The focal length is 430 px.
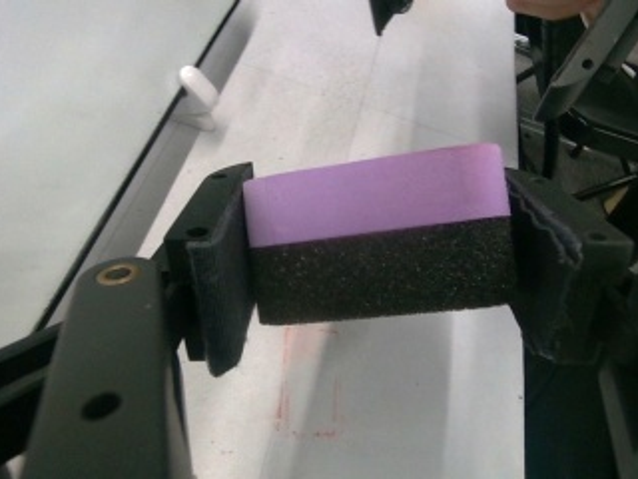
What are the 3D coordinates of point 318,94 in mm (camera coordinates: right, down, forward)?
(0, -91, 272)

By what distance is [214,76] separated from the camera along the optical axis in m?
0.26

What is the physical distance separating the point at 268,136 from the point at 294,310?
16.5 cm

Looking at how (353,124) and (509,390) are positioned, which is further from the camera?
(353,124)

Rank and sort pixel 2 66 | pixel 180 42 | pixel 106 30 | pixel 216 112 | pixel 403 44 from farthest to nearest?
pixel 403 44 → pixel 216 112 → pixel 180 42 → pixel 106 30 → pixel 2 66

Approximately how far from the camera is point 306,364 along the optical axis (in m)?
0.19

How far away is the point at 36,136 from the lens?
0.510 ft

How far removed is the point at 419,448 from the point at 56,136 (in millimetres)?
185

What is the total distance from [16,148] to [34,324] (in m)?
0.06

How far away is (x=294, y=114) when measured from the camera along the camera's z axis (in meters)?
0.26

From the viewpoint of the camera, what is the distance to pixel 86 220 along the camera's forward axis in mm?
167

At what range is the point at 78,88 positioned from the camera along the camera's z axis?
0.17 m

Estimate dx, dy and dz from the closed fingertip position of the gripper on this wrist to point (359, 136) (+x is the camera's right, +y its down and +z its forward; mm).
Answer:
(13, -58, 155)

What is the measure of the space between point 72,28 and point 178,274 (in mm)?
140

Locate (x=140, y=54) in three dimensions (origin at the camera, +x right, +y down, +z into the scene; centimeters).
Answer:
(-7.8, -8.1, 19.5)

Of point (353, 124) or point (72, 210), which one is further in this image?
point (353, 124)

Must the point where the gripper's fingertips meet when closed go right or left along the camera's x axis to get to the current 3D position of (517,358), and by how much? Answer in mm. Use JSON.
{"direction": "right", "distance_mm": 85}

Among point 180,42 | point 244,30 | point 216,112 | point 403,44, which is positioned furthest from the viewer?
point 403,44

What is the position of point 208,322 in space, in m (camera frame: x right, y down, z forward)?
(-0.021, 0.016, 0.084)

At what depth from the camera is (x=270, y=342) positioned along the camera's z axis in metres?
0.19

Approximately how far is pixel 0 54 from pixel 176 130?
92mm

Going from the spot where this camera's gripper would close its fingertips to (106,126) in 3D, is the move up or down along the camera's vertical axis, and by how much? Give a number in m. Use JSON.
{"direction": "up", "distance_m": 0.041}

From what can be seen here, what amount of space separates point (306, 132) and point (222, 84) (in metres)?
0.06

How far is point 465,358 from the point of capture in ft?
0.66

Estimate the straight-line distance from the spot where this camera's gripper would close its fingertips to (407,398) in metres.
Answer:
0.11

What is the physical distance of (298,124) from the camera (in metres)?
0.26

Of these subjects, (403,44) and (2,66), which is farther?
(403,44)
